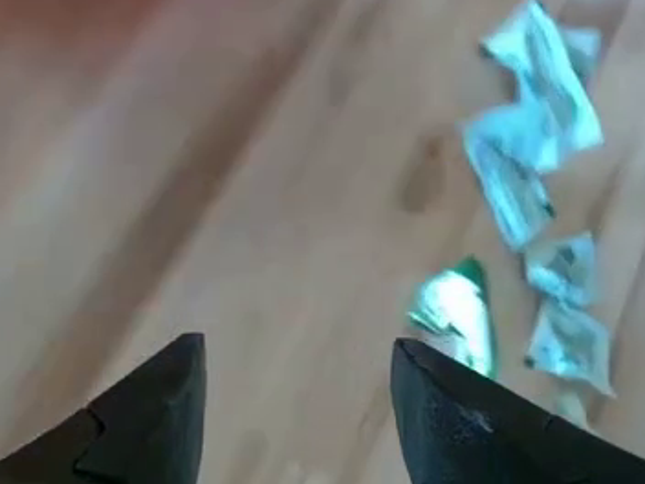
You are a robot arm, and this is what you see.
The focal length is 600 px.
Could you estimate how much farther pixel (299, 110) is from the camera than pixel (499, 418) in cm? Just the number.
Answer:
11.1
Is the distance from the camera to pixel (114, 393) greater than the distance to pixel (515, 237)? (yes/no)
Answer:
no
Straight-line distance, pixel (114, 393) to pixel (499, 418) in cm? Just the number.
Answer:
5.1
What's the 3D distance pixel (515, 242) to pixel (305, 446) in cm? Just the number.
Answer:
12.8
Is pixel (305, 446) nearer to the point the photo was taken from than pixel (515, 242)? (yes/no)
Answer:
yes
